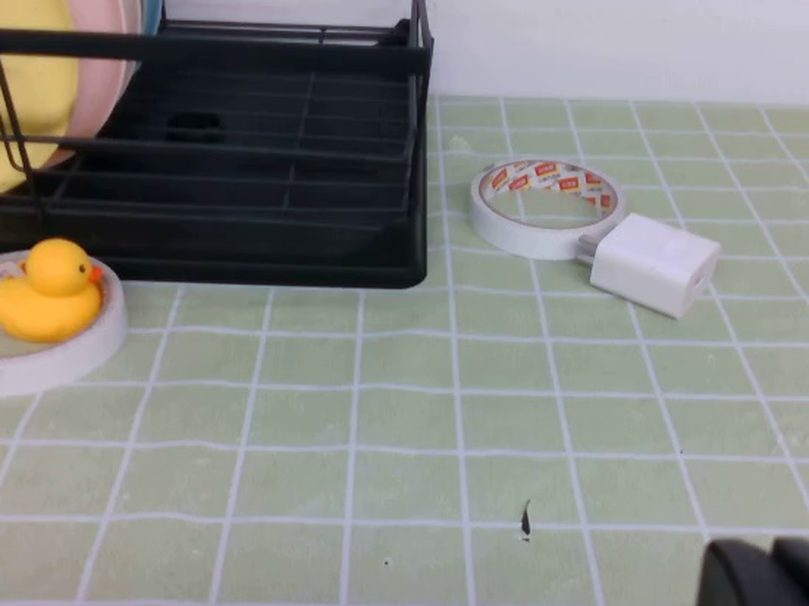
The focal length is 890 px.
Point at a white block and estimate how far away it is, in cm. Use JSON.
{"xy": [655, 264], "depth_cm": 48.0}
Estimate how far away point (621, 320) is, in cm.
48.7
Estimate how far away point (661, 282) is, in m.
0.480
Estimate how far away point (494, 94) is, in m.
0.703
